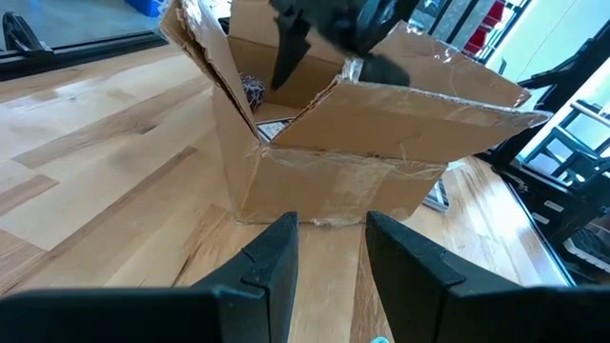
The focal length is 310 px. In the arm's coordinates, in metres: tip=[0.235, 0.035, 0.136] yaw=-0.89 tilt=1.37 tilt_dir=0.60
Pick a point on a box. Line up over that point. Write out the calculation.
Box: at (334, 171)
Spot straight below the gripper: below the image
Offset right in the image: about 0.035 m
Offset up in the image: about 0.144 m
Image right, in the arm's axes = (cos(yaw), sin(yaw)) = (cos(-0.89), sin(-0.89)) = (0.629, -0.777)
Image up, in the arm's axes = (-sin(yaw), cos(yaw)) = (0.777, 0.629)
Move = offset right * image right + offset up * image up = 0.035 * (0.629, -0.777) + 0.144 * (0.777, 0.629) = (0.134, 0.063) m
Target = tip + move = (0.235, 0.035) + (0.134, 0.063) = (0.369, 0.098) m
Length of the move = sqrt(0.134^2 + 0.063^2) = 0.148 m
Lined up to begin with (within 0.02 m)? 0.148 >= 0.02, so no
